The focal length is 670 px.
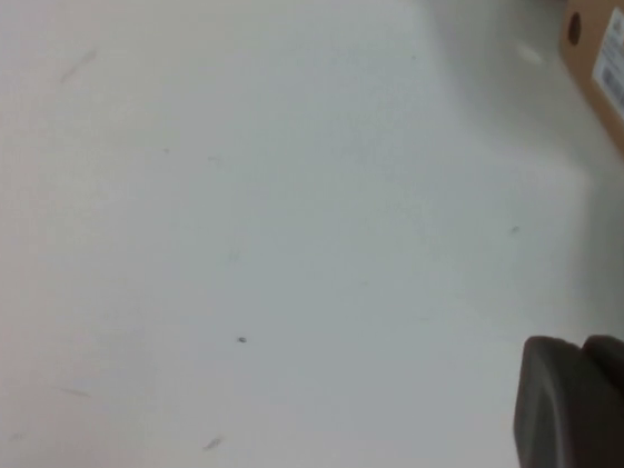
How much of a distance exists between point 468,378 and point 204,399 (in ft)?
0.340

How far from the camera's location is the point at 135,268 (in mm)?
291

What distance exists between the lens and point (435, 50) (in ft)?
1.274

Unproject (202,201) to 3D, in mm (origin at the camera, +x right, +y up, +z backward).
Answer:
(-51, 15, -315)

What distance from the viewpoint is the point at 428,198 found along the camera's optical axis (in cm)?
32.0

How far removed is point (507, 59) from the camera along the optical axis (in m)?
0.384

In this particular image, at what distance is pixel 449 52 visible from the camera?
38.7 centimetres

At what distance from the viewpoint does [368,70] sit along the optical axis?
1.231 ft

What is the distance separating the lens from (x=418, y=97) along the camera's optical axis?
0.363 metres

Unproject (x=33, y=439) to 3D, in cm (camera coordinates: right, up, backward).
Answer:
(-10.0, -7.4, -24.2)

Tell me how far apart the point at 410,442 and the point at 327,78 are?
20.6 cm

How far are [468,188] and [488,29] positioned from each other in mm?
128

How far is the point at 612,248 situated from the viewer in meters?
0.306

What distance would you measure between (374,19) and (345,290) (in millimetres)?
193

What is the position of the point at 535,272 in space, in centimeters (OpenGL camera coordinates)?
(9.9, -1.7, -29.7)

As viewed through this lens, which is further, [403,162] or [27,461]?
[403,162]

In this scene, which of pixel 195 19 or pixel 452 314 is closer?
pixel 452 314

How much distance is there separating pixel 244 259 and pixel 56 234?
0.277 feet

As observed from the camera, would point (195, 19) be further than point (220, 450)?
Yes

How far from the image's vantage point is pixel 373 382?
26.1cm

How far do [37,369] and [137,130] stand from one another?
134 millimetres
